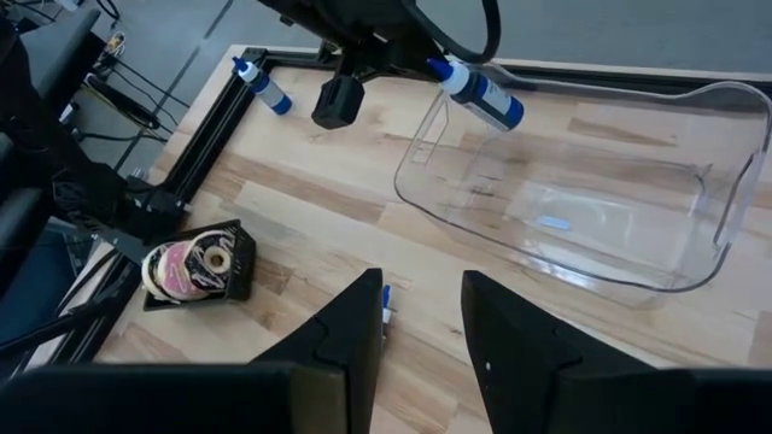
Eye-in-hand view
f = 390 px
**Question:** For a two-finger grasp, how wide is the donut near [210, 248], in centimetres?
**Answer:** I'd say 5.6 cm.

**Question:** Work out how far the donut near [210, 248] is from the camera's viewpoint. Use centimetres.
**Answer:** Approximately 52.8 cm.

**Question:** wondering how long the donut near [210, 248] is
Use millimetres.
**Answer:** Approximately 80 mm.

